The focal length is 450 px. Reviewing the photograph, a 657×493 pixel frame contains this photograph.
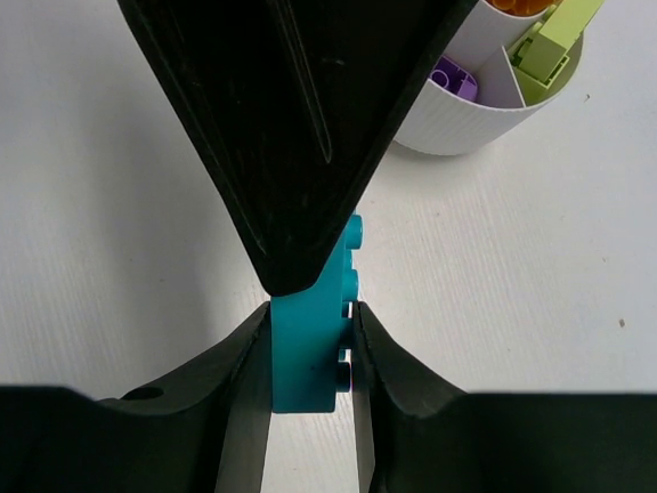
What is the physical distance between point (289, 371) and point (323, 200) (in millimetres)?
53

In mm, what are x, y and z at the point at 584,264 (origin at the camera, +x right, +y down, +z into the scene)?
(217, 15, 373)

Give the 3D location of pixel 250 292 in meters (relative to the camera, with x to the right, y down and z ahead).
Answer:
(-0.053, 0.031, 0.303)

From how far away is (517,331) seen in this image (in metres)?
0.34

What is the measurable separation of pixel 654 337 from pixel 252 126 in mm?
422

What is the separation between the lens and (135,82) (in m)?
0.31

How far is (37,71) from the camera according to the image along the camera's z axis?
29.9cm

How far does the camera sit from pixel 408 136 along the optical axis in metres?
0.31

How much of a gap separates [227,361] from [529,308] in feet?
1.04

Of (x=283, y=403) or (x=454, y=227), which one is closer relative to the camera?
(x=283, y=403)

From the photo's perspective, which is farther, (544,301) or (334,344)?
(544,301)

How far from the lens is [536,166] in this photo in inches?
15.04

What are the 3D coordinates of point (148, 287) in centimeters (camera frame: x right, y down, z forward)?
(-11.6, 2.6, 28.8)

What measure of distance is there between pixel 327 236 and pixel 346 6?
49 millimetres

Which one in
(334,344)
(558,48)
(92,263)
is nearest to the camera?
(334,344)

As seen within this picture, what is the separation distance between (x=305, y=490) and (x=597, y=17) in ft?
1.62

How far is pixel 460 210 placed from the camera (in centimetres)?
35.5

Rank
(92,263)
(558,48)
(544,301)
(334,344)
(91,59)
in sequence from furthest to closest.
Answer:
1. (544,301)
2. (91,59)
3. (92,263)
4. (558,48)
5. (334,344)

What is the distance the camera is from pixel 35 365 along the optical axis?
0.26 m

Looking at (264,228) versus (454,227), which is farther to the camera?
(454,227)

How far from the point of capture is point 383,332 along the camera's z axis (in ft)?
0.37

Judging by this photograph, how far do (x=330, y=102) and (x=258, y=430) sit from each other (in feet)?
0.26

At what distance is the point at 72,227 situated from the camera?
28.4 centimetres
